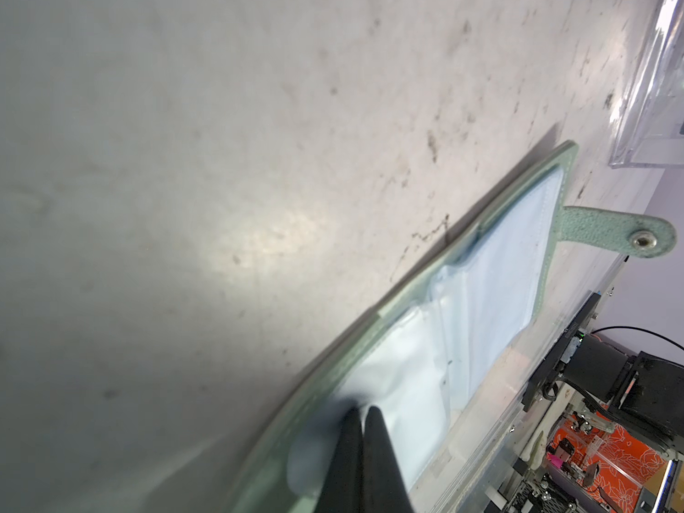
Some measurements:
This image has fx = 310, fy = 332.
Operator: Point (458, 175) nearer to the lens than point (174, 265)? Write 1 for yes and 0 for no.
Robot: 0
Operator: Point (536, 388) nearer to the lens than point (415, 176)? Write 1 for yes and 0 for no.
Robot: 0
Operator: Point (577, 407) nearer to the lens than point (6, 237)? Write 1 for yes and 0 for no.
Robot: 0
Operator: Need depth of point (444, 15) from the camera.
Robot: 49 mm
